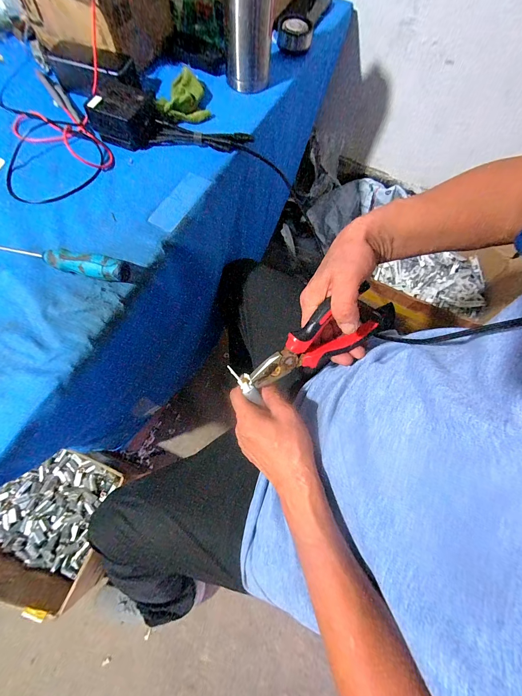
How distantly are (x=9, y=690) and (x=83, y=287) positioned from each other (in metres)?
1.019

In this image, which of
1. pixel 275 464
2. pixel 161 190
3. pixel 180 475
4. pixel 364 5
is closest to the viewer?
pixel 275 464

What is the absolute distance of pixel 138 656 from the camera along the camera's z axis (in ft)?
2.366

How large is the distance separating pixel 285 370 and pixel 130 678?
3.103 ft

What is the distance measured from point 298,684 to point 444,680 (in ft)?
2.714

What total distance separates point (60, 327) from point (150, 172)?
0.906 feet

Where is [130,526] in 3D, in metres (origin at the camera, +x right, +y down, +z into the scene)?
(-0.199, 0.273, 0.440)

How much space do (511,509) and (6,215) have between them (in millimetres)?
623

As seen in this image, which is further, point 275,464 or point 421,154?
point 421,154

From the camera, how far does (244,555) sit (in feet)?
1.145

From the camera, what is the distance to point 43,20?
1.607 ft

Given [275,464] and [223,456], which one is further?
[223,456]

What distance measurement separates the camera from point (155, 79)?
51.8 cm

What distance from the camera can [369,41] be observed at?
27.22 inches

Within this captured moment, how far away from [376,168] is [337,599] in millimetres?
1077

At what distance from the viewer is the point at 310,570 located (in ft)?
0.836

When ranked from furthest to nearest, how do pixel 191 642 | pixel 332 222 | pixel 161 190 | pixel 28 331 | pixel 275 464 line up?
pixel 332 222 > pixel 191 642 > pixel 161 190 > pixel 28 331 > pixel 275 464

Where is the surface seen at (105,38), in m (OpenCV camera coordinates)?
(-0.250, -0.498, 0.462)

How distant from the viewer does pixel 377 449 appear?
0.265 m

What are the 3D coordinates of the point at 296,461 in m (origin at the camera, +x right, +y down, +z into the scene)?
(0.034, 0.109, 0.278)

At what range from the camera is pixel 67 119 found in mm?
459

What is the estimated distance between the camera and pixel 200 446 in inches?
35.40

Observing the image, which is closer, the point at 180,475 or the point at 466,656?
the point at 466,656
